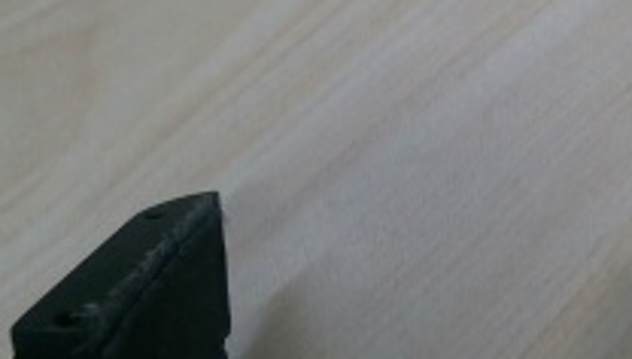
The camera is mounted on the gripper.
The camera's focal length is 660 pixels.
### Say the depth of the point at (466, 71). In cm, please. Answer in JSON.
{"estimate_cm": 12.9}

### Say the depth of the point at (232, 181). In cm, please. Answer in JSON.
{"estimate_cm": 12.8}

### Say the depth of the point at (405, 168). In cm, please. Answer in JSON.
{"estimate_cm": 12.2}

